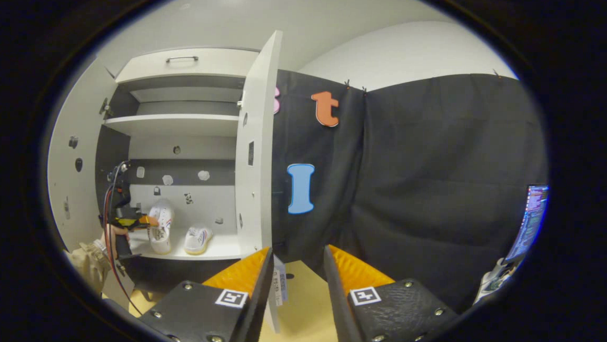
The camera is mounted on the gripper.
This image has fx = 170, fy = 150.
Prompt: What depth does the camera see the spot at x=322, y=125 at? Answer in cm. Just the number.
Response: 104.1

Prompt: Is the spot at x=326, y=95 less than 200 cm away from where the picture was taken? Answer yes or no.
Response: Yes

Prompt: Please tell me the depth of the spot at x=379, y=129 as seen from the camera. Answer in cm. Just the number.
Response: 111.0

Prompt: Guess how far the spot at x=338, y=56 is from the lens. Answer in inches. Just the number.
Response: 66.2

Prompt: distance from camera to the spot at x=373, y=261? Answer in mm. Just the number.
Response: 945

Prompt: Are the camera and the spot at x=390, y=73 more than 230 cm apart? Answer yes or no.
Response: No

